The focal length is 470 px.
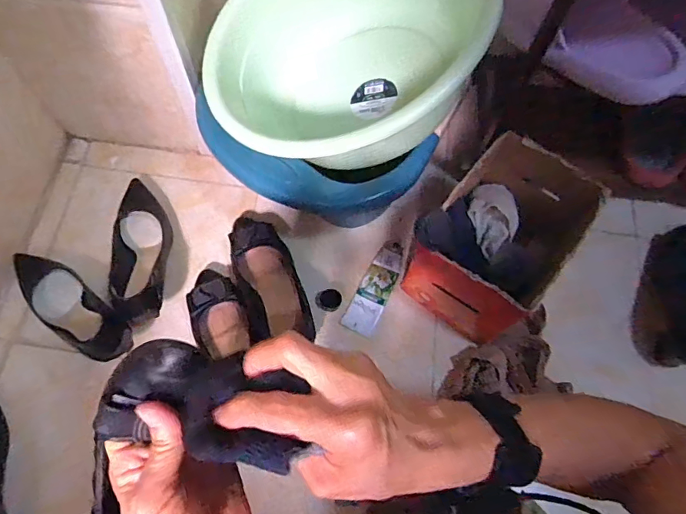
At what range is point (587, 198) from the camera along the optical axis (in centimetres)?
59.3

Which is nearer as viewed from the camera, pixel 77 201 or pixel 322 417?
pixel 322 417

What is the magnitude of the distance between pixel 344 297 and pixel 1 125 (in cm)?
53.3

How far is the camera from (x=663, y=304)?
0.682 m

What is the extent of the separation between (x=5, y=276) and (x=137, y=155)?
10.51 inches

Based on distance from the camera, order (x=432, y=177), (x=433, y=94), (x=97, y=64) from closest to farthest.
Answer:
(x=433, y=94) → (x=97, y=64) → (x=432, y=177)

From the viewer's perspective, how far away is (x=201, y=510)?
24.9cm

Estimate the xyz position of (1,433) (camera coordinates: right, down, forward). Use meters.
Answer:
(-0.452, 0.233, 0.596)

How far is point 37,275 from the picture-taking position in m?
0.654

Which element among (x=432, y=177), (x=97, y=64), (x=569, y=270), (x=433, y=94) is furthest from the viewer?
(x=432, y=177)

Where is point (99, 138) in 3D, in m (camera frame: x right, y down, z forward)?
(-0.410, -0.199, 0.765)

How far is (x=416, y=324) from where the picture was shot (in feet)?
2.218

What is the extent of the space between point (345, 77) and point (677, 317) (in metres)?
0.573

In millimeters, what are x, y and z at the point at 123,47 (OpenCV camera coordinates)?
(-278, -265, 577)

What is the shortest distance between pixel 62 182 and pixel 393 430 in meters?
0.724

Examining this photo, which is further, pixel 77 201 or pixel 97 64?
pixel 77 201

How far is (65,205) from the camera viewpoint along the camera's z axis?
2.380 ft

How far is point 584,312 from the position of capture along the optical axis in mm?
707

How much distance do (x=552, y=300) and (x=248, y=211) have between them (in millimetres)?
491

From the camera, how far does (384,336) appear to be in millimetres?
667

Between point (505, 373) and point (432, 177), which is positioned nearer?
point (505, 373)

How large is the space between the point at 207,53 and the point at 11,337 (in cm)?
48.6

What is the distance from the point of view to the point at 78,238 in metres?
0.689
